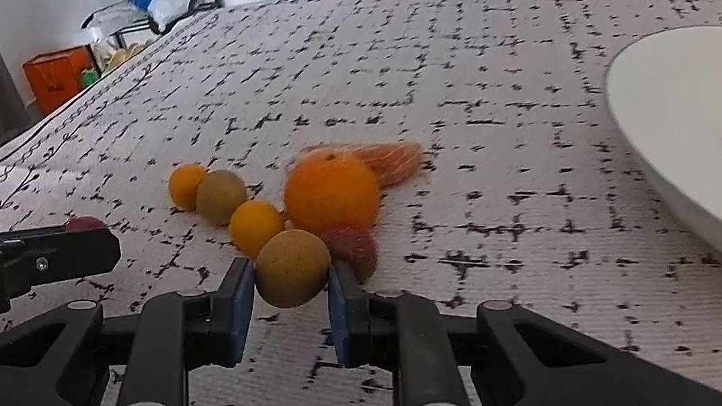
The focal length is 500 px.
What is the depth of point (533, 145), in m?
0.233
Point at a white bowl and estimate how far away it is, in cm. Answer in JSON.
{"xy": [682, 91], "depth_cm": 20.8}
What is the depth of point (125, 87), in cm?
45.0
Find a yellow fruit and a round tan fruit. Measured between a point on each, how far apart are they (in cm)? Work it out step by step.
Yellow fruit: pixel (293, 263), depth ~ 12.7 cm
Round tan fruit: pixel (222, 190), depth ~ 23.5 cm
Offset in the image plane ~ 3.6 cm
Depth offset = 23.5 - 12.7 = 10.8 cm
Distance = sqrt(offset in the image plane**2 + depth offset**2) = sqrt(3.6**2 + 10.8**2) = 11.4 cm
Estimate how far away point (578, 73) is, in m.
0.278
